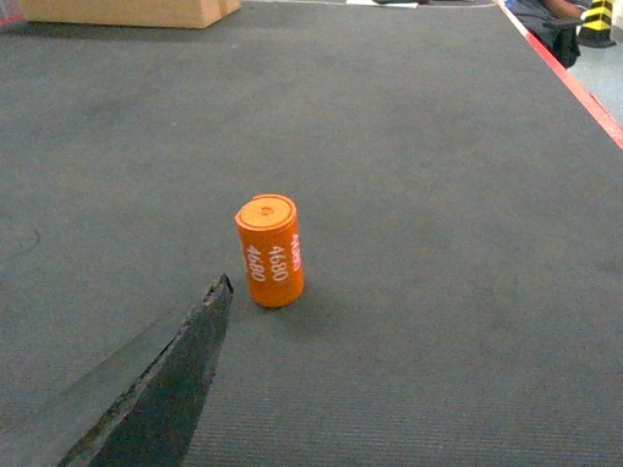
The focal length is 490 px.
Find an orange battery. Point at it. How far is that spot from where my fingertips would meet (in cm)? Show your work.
Where the fingertips would meet: at (415, 296), depth: about 10.1 cm
Orange battery: at (268, 229), depth: about 35.8 cm
Forward = object depth - fingertip depth = 35.8 - 10.1 = 25.7 cm
Right of the fingertips: about -8.4 cm
Down from the fingertips: about 0.9 cm
Distance = sqrt(forward^2 + right^2 + down^2) = sqrt(25.7^2 + (-8.4)^2 + 0.9^2) = 27.1 cm
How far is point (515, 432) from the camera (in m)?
0.315
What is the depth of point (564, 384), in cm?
34.4
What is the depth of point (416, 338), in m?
0.376
